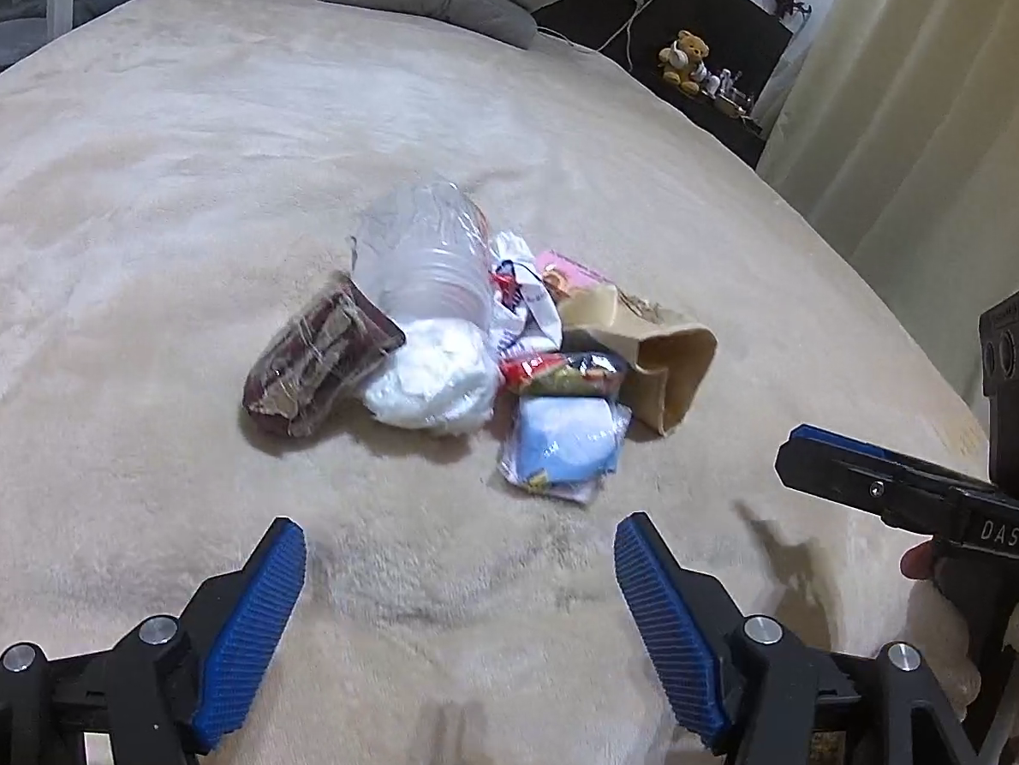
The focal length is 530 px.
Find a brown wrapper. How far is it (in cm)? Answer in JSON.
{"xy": [316, 370], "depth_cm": 18.0}
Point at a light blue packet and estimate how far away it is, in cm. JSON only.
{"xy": [564, 443], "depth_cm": 22.2}
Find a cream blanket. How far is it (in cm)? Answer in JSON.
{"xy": [119, 207], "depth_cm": 25.1}
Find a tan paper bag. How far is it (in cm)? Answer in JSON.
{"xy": [641, 344], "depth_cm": 23.0}
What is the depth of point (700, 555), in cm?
24.4
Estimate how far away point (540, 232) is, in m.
0.391
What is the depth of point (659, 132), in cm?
89.6
